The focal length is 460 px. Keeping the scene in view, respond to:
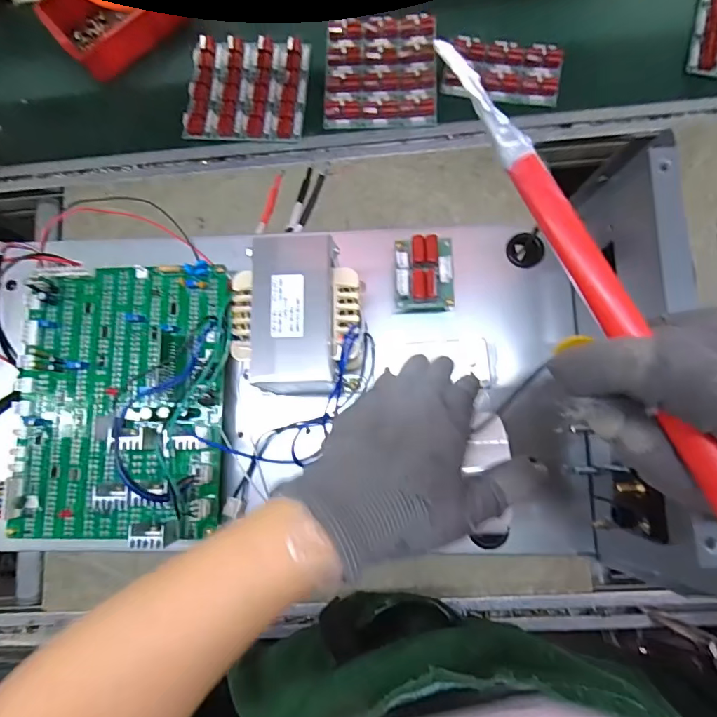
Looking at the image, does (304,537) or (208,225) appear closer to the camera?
(304,537)

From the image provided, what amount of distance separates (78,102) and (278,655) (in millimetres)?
859

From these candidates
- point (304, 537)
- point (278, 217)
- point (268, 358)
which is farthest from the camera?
point (278, 217)

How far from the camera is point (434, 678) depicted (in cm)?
21.7

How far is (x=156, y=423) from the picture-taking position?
1.092 ft

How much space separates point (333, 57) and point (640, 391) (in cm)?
71.9

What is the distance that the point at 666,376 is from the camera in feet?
0.494

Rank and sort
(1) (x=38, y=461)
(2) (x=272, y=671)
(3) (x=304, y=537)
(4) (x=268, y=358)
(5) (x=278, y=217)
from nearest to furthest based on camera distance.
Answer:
(3) (x=304, y=537), (4) (x=268, y=358), (1) (x=38, y=461), (2) (x=272, y=671), (5) (x=278, y=217)

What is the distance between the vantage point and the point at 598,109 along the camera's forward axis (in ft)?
2.128

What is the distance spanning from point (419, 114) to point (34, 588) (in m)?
0.853

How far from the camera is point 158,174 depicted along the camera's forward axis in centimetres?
69.7

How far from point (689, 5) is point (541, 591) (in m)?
0.854

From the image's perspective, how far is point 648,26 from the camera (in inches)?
27.17

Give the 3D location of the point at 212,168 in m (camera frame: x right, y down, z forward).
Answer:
(-0.223, -0.289, 0.694)

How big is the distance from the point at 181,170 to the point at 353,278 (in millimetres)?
522

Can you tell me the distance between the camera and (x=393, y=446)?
24.0cm

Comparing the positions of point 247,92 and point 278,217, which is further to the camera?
point 247,92

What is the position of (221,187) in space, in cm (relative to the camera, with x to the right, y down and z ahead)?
(-20.6, -25.7, 68.5)

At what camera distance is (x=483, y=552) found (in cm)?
33.8

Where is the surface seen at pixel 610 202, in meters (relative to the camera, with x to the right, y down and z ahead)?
(0.167, -0.103, 0.302)

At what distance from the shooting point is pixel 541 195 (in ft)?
0.618

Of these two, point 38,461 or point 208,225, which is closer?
point 38,461

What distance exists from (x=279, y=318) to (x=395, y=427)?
0.104 metres
